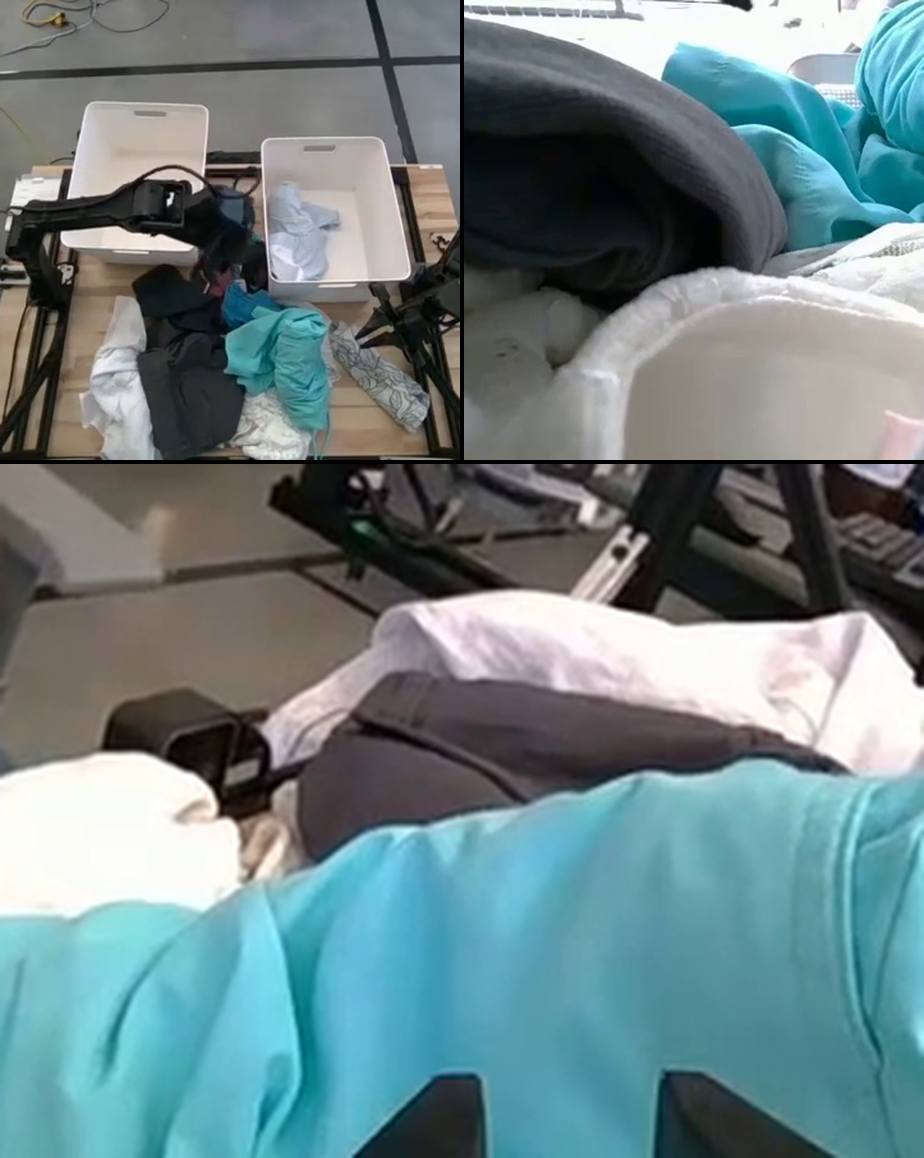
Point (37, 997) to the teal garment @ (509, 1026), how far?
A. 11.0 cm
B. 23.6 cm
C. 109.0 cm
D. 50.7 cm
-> A. 11.0 cm
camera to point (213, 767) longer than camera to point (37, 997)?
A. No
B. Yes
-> B. Yes
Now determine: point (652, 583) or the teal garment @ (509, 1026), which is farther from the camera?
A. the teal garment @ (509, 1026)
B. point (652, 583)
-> B. point (652, 583)
